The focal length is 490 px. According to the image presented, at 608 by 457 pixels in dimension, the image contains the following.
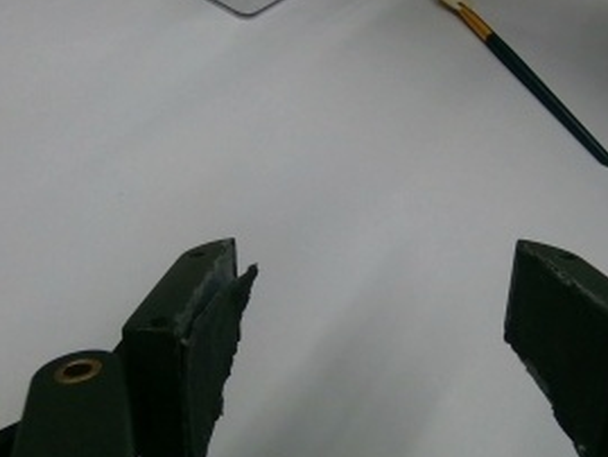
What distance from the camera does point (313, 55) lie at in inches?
10.97

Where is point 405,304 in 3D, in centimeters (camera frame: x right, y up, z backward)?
(4.0, -3.0, -19.2)

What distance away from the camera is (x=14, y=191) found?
20.9 cm

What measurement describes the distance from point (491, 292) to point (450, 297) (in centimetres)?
1.8

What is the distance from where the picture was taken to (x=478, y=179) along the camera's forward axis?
0.233 metres

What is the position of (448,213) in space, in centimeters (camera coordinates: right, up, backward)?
(6.6, 0.7, -22.0)

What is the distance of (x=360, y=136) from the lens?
0.244m

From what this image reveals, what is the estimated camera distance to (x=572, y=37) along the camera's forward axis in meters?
0.314

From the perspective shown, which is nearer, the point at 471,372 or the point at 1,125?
the point at 471,372

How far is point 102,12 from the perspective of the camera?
0.284 metres

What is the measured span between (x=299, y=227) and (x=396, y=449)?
0.095 metres

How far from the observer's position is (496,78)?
11.08 inches

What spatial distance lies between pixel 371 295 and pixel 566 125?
0.157 m

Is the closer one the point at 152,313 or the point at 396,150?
the point at 152,313

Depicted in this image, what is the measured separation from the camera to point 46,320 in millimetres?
177

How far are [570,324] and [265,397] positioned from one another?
0.113 m

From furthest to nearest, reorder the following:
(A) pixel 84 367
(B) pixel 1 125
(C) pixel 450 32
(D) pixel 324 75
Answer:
(C) pixel 450 32
(D) pixel 324 75
(B) pixel 1 125
(A) pixel 84 367

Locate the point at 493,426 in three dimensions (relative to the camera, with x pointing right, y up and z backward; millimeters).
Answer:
(67, -69, -166)

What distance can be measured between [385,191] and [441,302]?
59 millimetres

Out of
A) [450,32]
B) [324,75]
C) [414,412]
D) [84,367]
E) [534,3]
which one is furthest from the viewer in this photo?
[534,3]

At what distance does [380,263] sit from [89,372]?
14.7 centimetres

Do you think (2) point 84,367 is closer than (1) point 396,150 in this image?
Yes

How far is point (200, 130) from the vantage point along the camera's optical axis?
23.8 centimetres
